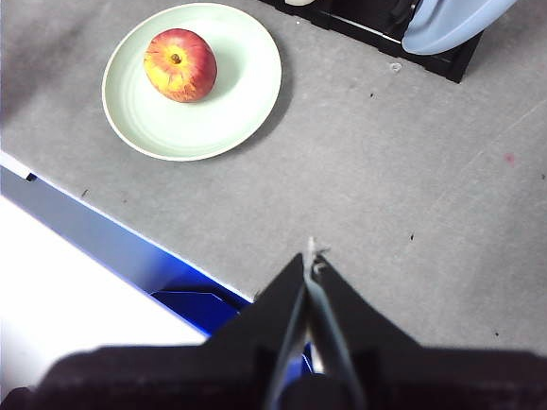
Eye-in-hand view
Not the length, the width: how wide is the plate? Give it in millimeters. Digits only.
199
How far apart are the apple seen at (179, 64) and the plate seen at (236, 89) in real space, point to point? Give it in millimeters. Digits only.
74
